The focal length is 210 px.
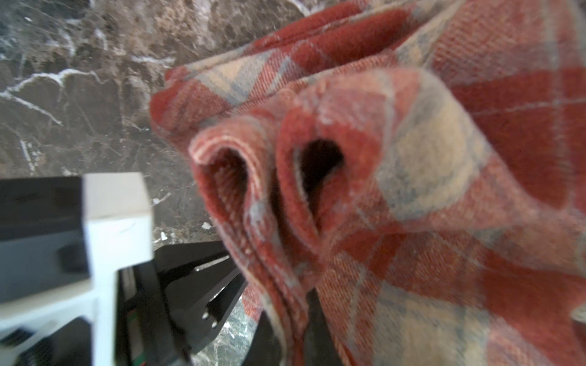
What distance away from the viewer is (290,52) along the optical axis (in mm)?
124

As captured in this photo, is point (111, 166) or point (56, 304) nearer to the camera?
point (56, 304)

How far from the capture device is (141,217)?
0.264 ft

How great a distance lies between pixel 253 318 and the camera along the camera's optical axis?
0.713 feet

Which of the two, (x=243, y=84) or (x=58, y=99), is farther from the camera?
(x=58, y=99)

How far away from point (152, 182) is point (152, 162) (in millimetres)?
21

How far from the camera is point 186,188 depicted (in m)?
0.205

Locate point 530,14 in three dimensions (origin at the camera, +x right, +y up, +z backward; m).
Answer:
(0.096, 0.063, -0.083)

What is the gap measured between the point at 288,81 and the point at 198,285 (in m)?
0.134

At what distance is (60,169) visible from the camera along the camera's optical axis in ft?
0.832

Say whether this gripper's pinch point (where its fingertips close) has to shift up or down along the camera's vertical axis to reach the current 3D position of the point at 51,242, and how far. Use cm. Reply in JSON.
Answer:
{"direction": "up", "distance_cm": 3.2}

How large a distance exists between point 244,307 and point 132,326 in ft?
0.392

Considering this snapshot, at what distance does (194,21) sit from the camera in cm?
16.1

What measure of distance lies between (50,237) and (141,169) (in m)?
0.174

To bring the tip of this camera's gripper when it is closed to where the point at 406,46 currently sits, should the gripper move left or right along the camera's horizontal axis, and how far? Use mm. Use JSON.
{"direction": "right", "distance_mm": 58}

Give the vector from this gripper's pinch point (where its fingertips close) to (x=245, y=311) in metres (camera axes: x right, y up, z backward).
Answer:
(-0.049, -0.079, -0.123)

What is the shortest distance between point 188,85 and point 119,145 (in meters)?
0.139

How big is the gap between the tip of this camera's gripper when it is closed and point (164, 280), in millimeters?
94

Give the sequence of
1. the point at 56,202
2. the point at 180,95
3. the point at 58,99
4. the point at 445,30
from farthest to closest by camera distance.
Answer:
the point at 58,99, the point at 180,95, the point at 445,30, the point at 56,202

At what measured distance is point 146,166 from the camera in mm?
212

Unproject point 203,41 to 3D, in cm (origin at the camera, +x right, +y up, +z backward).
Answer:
(-7.1, 10.5, -16.3)

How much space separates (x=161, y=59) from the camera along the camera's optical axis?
0.177 meters

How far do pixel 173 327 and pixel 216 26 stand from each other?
0.637 ft

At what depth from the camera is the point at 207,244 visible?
15.6 centimetres

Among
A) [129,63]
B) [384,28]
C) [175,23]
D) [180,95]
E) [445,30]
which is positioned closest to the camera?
[445,30]

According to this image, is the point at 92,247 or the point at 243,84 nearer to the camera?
the point at 92,247

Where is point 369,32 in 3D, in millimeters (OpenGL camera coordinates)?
(44, 79, -117)
